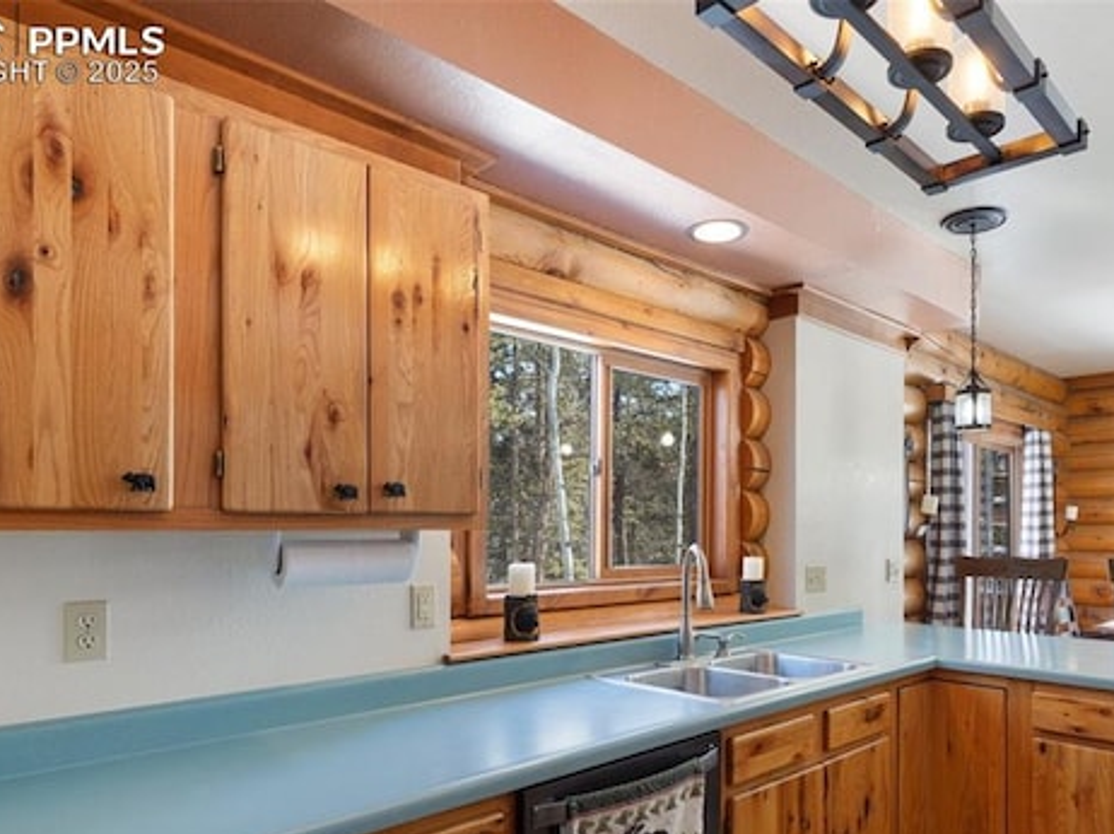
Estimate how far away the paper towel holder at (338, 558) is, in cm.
177.4
